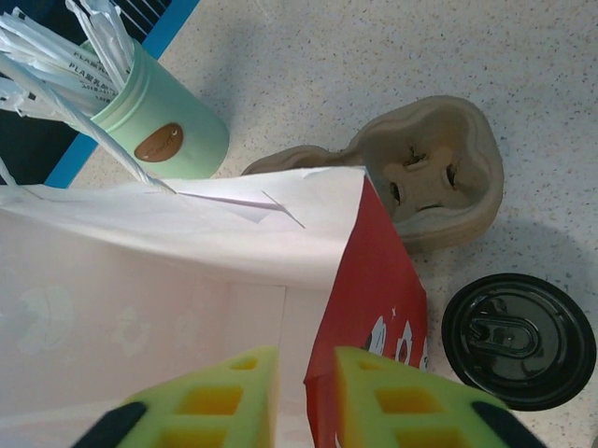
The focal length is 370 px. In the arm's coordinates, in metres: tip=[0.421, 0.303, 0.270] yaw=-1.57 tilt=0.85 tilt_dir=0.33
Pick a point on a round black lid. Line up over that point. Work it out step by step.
Round black lid: pixel (519, 341)
Going straight down, the gripper lands at: (408, 356)
Offset right in the image ≈ 0.082 m
Offset up in the image ≈ 0.009 m
Image right, in the arm's axes = (cos(yaw), sin(yaw)) = (cos(-1.57), sin(-1.57)) = (0.001, -1.000)
Image up, in the arm's axes = (-sin(yaw), cos(yaw)) = (1.000, 0.001)
Move = offset right × image right + offset up × image up = 0.082 × (0.001, -1.000) + 0.009 × (1.000, 0.001) = (0.009, -0.082) m
Target = tip + move = (0.421, 0.303) + (0.009, -0.082) = (0.430, 0.221) m
Distance to move = √(0.009² + (-0.082)²) = 0.082 m
Lined up before the move (within 0.02 m)? 0.082 ≥ 0.02, so no
